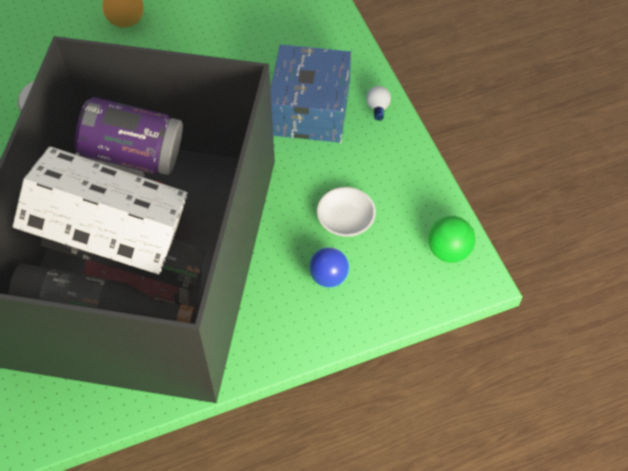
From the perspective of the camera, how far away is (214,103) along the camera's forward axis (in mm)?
1337

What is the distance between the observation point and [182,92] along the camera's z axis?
1329mm

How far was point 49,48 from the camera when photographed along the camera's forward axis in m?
1.27

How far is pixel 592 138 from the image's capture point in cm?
243.0

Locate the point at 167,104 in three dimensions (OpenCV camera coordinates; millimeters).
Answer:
(-212, -190, 1358)

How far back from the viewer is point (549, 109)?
2482 mm

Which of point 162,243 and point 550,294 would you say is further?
point 550,294

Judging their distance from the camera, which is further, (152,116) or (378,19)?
(378,19)

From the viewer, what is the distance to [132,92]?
1.35 meters

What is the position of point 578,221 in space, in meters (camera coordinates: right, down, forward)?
(0.647, -0.035, 2.296)

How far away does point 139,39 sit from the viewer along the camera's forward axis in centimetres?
157.5

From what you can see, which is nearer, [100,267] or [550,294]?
[100,267]

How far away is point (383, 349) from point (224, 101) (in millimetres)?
414

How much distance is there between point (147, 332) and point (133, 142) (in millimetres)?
270

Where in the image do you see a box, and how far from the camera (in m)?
(310, 92), 1.413 m

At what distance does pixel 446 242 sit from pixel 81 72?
0.57 meters

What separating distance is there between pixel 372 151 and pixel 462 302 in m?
0.29

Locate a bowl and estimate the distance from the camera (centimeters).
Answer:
(346, 211), 138.7 centimeters

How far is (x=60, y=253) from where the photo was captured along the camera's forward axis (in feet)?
4.43
